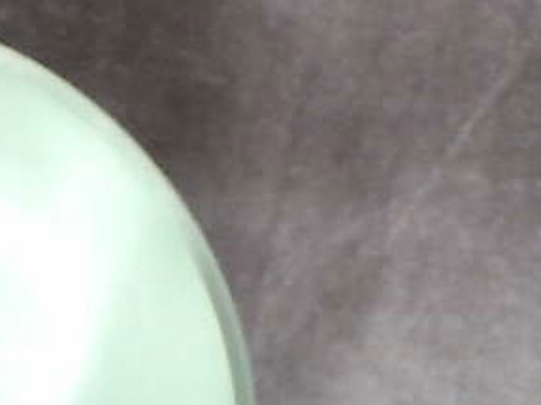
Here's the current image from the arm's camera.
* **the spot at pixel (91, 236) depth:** 0.18 m
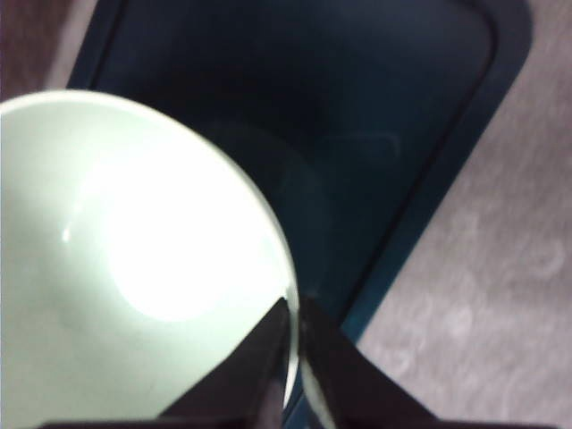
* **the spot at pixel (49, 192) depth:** 0.15 m
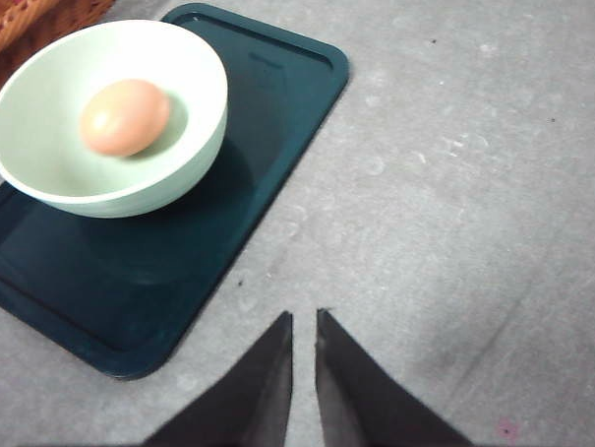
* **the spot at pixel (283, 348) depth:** 0.10 m
